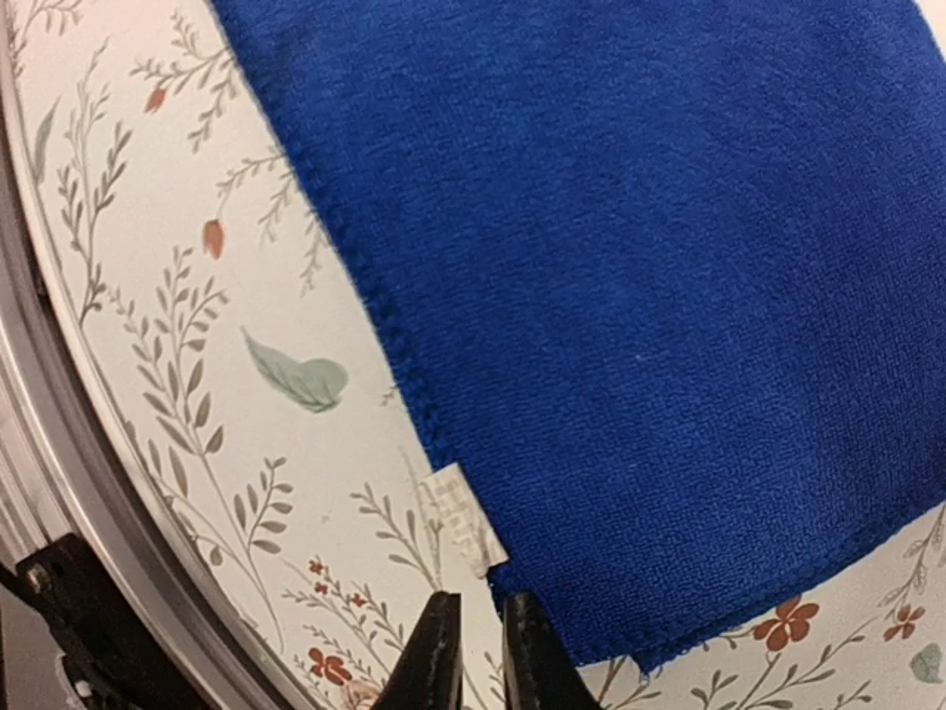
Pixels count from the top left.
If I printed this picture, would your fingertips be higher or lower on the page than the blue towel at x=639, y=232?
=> lower
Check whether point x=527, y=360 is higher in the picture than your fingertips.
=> yep
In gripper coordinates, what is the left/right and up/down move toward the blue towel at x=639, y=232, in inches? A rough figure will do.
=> right by 1 in; up by 3 in
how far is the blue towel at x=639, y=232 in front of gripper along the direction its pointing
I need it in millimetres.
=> 25 mm
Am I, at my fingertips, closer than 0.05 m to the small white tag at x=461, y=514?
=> yep
